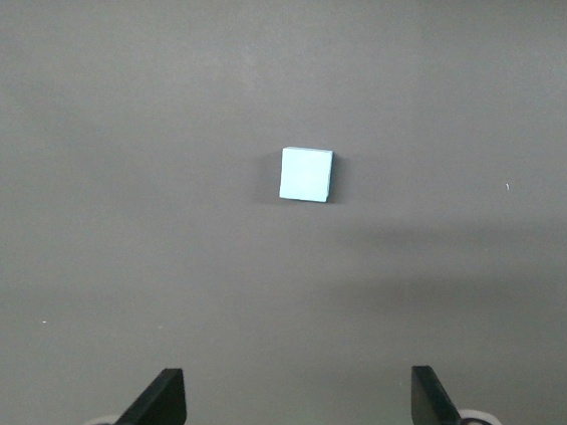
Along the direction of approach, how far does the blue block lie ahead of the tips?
Roughly 31.0 centimeters.

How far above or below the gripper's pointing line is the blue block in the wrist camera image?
12.7 centimeters up.

